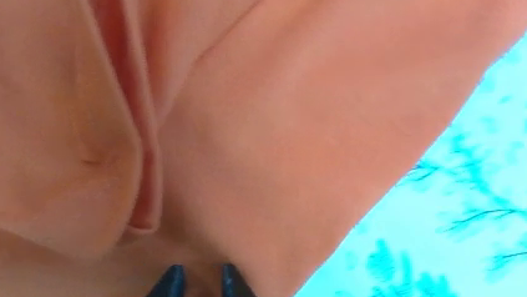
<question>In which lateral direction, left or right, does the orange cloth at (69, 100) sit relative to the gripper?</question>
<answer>left</answer>
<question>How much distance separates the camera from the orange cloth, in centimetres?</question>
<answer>12.3 centimeters</answer>
